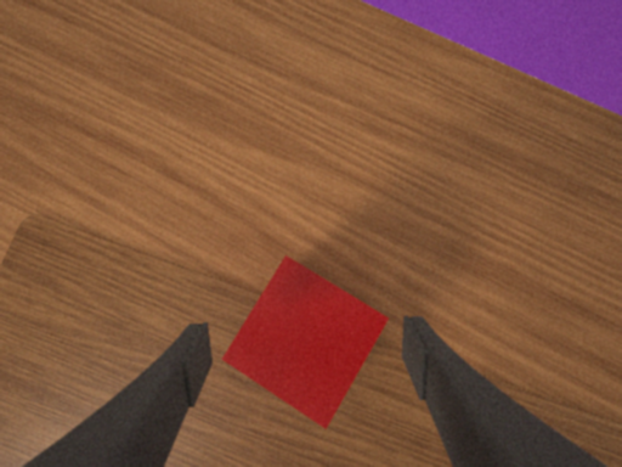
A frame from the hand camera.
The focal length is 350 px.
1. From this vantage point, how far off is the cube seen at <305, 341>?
14.5 cm
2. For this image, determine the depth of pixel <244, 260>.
20.5 cm
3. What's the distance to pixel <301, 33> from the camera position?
22.6 cm
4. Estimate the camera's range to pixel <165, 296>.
20.3 cm
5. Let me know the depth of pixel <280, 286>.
14.9 cm
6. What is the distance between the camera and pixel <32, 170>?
22.0 cm
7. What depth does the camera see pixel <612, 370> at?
18.7 cm
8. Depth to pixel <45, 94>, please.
22.8 cm
